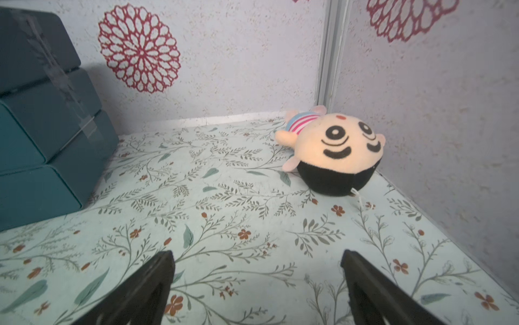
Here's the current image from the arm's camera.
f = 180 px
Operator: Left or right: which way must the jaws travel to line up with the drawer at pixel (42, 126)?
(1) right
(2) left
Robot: 2
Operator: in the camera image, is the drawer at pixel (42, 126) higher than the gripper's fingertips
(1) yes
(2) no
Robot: 1
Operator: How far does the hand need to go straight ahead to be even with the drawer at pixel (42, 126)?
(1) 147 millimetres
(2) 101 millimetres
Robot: 1
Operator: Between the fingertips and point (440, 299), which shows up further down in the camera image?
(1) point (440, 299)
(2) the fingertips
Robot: 1
